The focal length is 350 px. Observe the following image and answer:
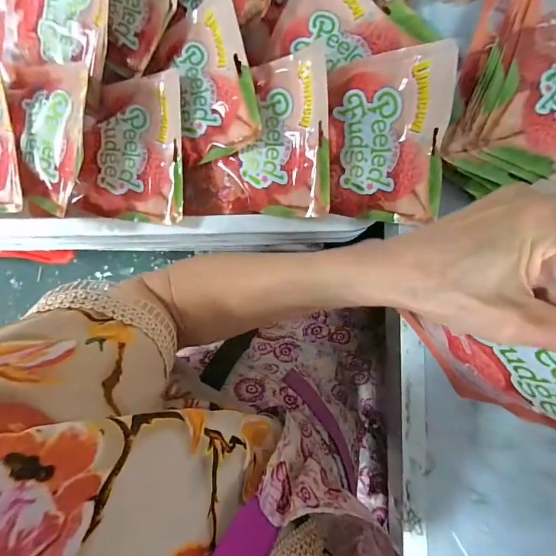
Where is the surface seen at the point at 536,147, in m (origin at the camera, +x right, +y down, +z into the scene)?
(0.233, -0.117, 0.317)

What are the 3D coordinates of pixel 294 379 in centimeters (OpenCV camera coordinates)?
(1.7, 10.7, 37.3)

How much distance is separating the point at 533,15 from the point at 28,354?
47.2 cm

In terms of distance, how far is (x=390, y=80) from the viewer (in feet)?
1.053

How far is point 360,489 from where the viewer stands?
434mm

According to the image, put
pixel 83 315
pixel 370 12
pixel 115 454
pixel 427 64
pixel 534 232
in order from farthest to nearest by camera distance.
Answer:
pixel 370 12 > pixel 427 64 > pixel 83 315 > pixel 534 232 > pixel 115 454

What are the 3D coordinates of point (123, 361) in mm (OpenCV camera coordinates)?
(-78, 42, 179)

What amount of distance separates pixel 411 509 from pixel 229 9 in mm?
532

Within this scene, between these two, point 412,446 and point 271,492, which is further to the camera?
point 412,446

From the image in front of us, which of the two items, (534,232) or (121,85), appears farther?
(121,85)

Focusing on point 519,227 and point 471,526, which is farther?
point 471,526

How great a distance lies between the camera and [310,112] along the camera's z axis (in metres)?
0.341

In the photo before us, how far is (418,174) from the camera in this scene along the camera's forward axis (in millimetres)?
340

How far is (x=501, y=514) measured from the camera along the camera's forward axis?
0.368 m

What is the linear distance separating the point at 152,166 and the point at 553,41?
404mm

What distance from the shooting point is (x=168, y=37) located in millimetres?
388

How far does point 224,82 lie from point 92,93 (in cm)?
14.6

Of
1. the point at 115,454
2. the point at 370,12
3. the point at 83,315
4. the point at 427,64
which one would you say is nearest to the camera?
the point at 115,454

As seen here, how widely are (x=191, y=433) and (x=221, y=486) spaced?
0.043m

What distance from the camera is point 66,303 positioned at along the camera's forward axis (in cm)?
19.2

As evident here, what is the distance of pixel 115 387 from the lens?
16.4 centimetres

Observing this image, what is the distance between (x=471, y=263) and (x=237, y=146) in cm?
27.0

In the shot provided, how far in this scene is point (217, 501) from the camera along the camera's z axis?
0.576ft
